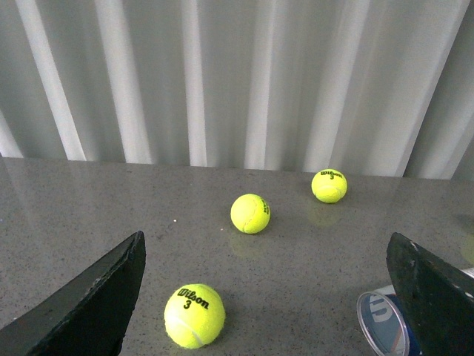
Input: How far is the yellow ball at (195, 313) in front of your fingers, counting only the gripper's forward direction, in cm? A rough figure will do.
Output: About 12 centimetres, forward only.
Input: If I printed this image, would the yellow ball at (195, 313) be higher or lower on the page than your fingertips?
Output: In the image, the yellow ball at (195, 313) appears lower than the fingertips.
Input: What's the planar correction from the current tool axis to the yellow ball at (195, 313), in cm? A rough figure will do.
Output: It's 5 centimetres left and 21 centimetres down in the gripper's frame.
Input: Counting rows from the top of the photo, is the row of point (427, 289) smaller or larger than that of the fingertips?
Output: The row number is larger for point (427, 289).
